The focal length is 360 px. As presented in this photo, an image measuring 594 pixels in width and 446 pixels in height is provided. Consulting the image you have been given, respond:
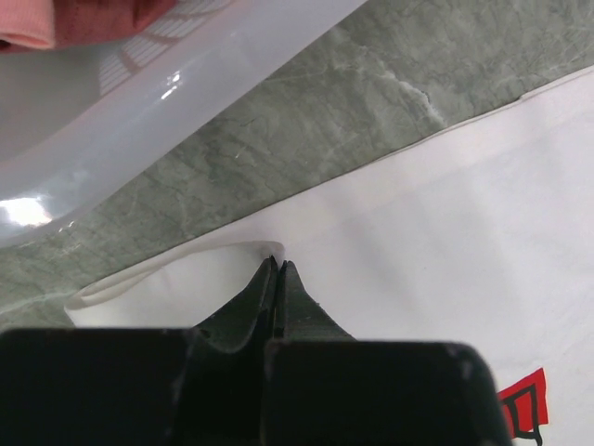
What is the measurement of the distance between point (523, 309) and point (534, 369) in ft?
0.21

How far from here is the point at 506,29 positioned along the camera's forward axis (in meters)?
0.20

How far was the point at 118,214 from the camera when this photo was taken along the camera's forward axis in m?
0.17

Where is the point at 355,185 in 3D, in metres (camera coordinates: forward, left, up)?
(0.200, -0.033, 0.022)

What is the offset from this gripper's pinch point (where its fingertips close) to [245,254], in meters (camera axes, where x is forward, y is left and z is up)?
(0.039, 0.020, 0.003)

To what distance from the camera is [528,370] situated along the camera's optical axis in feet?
0.96

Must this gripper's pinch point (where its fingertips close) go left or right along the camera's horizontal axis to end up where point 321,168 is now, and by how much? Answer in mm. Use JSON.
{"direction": "right", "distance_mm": 20}

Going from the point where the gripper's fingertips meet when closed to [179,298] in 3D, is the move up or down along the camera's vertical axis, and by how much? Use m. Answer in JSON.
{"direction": "down", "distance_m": 0.019}

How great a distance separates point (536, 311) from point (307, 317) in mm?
268

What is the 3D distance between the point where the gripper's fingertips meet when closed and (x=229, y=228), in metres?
0.05

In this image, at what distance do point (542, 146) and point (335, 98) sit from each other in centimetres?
15.0

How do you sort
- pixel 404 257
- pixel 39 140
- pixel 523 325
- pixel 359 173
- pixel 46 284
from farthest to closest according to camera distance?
pixel 523 325
pixel 404 257
pixel 359 173
pixel 46 284
pixel 39 140

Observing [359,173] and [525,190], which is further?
[525,190]

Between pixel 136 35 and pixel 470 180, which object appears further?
pixel 470 180

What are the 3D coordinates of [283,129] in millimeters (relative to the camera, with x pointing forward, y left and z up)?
(180, 6, 47)

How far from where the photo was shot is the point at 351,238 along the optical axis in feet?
0.68

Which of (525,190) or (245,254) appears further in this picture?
(525,190)

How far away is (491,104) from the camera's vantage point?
0.21 meters

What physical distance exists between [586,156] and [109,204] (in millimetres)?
301

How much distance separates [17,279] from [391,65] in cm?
20.7

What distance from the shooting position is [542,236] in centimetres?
25.7

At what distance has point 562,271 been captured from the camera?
275 millimetres

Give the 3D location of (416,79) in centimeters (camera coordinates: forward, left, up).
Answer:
(19.5, -6.5, 7.9)

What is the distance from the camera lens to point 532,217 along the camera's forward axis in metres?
0.25

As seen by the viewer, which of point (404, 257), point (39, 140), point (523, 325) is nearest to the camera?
point (39, 140)

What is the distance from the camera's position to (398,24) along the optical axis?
18.4cm
